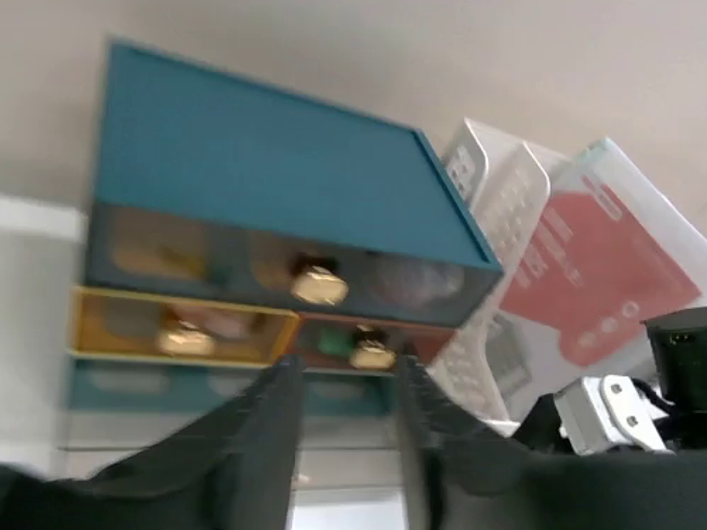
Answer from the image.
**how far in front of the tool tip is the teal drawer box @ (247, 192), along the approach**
23.3 cm

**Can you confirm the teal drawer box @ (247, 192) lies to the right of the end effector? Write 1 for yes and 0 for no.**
0

